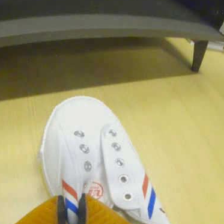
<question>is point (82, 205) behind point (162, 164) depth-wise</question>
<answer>no</answer>
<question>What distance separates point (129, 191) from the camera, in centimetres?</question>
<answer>15.1cm</answer>
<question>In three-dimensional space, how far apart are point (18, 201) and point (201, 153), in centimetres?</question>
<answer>24.2cm</answer>
